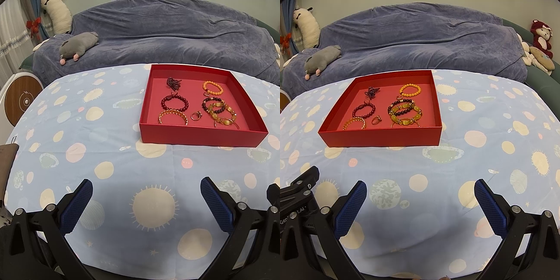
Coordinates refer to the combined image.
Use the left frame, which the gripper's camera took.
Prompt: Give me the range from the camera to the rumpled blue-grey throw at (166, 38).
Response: 82.4 cm

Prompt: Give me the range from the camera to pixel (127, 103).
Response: 31.2 cm

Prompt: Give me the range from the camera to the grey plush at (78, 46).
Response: 77.9 cm

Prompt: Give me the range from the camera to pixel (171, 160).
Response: 21.2 cm

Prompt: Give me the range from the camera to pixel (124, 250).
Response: 13.8 cm

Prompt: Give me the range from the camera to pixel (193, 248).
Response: 12.6 cm

